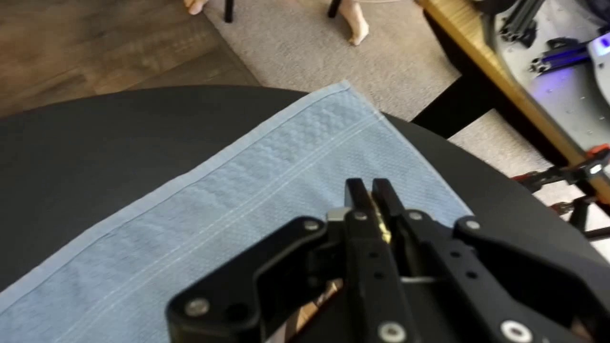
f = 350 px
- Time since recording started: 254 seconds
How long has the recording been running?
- The recording has been running for 254 seconds.
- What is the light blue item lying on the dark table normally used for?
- A cloth like that is normally used for wiping or drying things.
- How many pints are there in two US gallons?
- 16 pints
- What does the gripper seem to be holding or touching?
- Possibly something yellowish, mostly hidden by its jaws
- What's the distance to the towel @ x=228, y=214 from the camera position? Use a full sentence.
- The distance between the camera and the towel @ x=228, y=214 comes out to 32.6 cm.
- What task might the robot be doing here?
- Possibly handling or folding a cloth
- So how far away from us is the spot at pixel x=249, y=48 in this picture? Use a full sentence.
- The spot at pixel x=249, y=48 is at a depth of 121.9 cm.
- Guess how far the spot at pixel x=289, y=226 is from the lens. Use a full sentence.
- By my estimate, the spot at pixel x=289, y=226 is 12.2 cm from the camera.
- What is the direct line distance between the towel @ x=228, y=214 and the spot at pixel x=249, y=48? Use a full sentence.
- As the crow flies, the towel @ x=228, y=214 to the spot at pixel x=249, y=48 is 101.8 cm.
